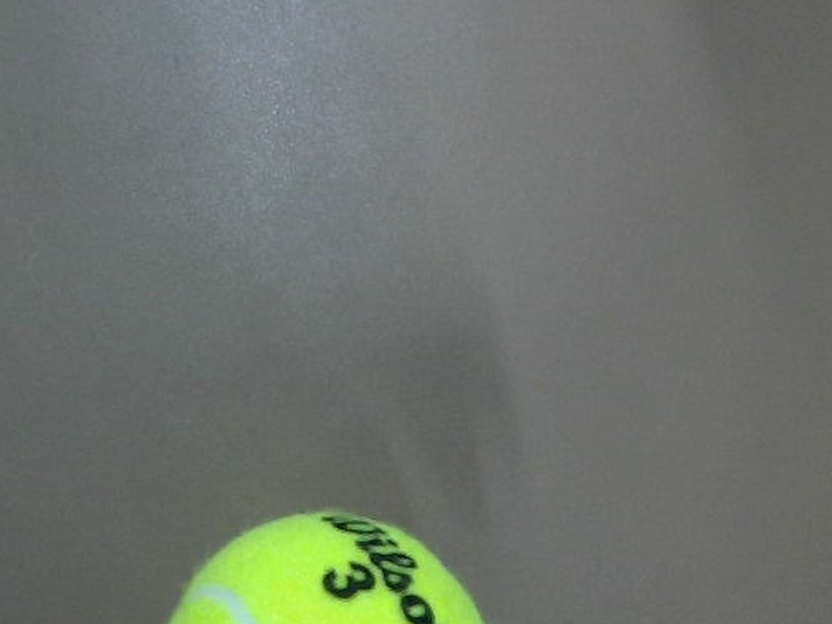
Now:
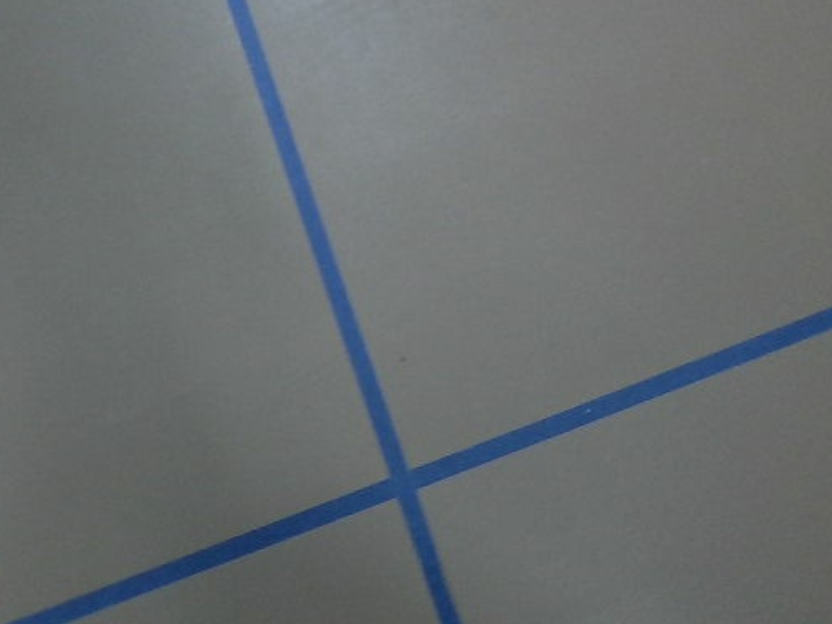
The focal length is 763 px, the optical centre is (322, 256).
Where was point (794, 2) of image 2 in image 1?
out of view
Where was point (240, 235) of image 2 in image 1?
out of view
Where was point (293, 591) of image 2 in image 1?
out of view
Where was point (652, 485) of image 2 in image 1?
out of view
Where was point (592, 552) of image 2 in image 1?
out of view
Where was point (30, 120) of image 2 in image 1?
out of view
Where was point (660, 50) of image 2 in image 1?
out of view
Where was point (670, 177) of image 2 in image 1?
out of view
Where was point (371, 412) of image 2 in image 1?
out of view
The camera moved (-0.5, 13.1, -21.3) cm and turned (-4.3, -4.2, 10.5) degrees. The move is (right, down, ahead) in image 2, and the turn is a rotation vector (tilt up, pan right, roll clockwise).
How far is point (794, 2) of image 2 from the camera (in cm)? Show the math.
Match in image 1: out of view, so can't triangulate
Depth: about 42.2 cm
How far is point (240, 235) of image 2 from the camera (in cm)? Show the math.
Match in image 1: out of view, so can't triangulate
Depth: about 40.1 cm
